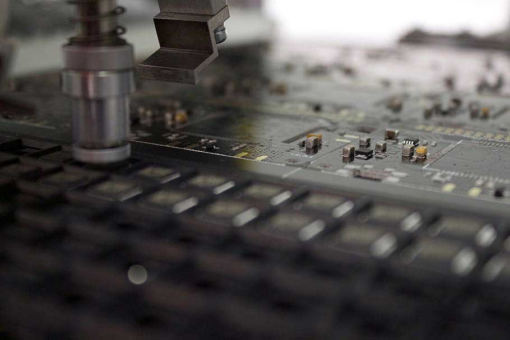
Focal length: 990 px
Say the depth of the chrome cylinder at pixel column 100, row 101.
0.22m.
Say the depth of point column 115, row 66.
0.21m.
Say the depth of point column 10, row 280.
0.18m.
Say the depth of point column 28, row 254.
0.18m.
Say the depth of point column 189, row 49.
0.23m.
How far apart are the chrome cylinder at pixel column 100, row 101 and point column 28, row 254 in real space, point to point?
approx 0.05m
What is the Euclidean distance between point column 189, row 49 and point column 115, row 66?
Close to 0.02m.
